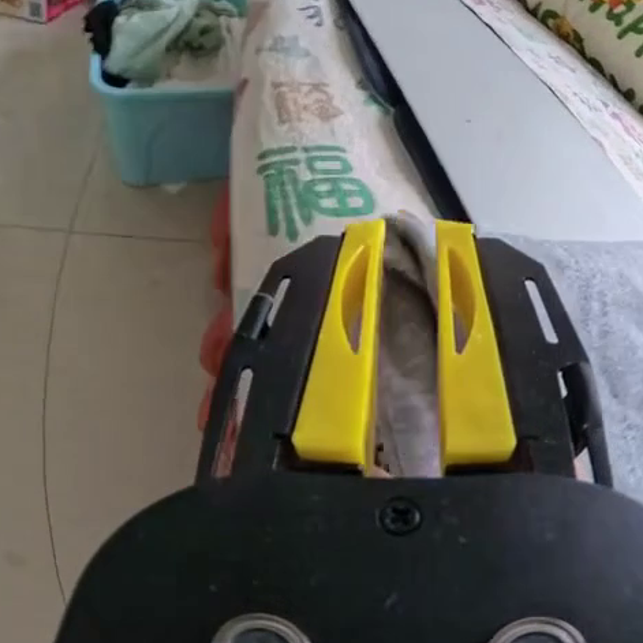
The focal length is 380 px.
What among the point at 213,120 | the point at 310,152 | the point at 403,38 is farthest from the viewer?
the point at 213,120

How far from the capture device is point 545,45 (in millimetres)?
1040

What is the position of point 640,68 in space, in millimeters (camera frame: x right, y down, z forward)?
(1402, -1063, 1021)

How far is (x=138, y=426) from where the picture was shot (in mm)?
766

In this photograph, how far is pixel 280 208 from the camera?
0.36m

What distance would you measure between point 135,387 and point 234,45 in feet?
2.73

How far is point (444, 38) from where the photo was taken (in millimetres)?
651

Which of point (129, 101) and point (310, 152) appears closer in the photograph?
point (310, 152)

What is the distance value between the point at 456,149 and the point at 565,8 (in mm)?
1784

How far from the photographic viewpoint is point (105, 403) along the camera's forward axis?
76.2cm

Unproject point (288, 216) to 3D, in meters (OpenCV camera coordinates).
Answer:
(-0.033, -0.096, 0.352)

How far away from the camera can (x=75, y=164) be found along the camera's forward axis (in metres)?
0.92

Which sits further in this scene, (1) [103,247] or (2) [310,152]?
(1) [103,247]

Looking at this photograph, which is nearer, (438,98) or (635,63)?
(438,98)

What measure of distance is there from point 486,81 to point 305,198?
0.54 m

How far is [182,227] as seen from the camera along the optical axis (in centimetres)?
97.1

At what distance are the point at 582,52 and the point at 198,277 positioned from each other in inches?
79.07

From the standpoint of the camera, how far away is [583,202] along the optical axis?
0.48 m

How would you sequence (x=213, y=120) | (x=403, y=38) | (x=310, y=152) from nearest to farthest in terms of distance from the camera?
(x=310, y=152), (x=403, y=38), (x=213, y=120)

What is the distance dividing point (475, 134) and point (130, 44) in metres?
0.78

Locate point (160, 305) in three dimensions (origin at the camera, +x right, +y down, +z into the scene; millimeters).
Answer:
(-376, -22, 879)

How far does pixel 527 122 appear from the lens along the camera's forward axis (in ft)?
1.84

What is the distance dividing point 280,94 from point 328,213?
21.0cm
